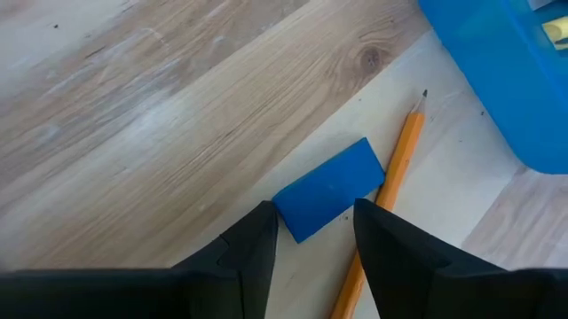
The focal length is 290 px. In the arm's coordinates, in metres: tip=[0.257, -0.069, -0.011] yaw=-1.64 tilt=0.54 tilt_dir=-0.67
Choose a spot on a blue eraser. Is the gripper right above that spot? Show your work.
Blue eraser: at (312, 200)
Where the gripper would land: (313, 212)
Gap right in the picture: about -0.001 m
Gap up in the picture: about 0.004 m
Picture right, in the arm's axes = (cos(yaw), sin(yaw)) = (cos(-1.64), sin(-1.64)) = (-0.069, -0.998)
Picture up, in the arm's axes = (-sin(yaw), cos(yaw)) = (0.998, -0.069)
Move = gap right * picture right + gap up * picture up = -0.001 * (-0.069, -0.998) + 0.004 * (0.998, -0.069) = (0.004, 0.001) m
New position = tip + move = (0.257, -0.069) + (0.004, 0.001) = (0.261, -0.068) m
Length of the move = sqrt(0.004^2 + 0.001^2) = 0.004 m
Lined up (within 0.02 m)? 0.004 < 0.02, so yes
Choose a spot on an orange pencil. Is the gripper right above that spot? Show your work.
Orange pencil: at (351, 288)
Where the gripper would land: (313, 212)
Gap right in the picture: about 0.017 m
Gap up in the picture: about -0.031 m
Picture right, in the arm's axes = (cos(yaw), sin(yaw)) = (cos(-1.64), sin(-1.64)) = (-0.069, -0.998)
Picture up, in the arm's axes = (-sin(yaw), cos(yaw)) = (0.998, -0.069)
Move = gap right * picture right + gap up * picture up = 0.017 * (-0.069, -0.998) + (-0.031) * (0.998, -0.069) = (-0.032, -0.015) m
New position = tip + move = (0.257, -0.069) + (-0.032, -0.015) = (0.225, -0.084) m
Length of the move = sqrt((-0.032)^2 + (-0.015)^2) = 0.035 m
Lined up (within 0.02 m)? 0.035 >= 0.02, so no
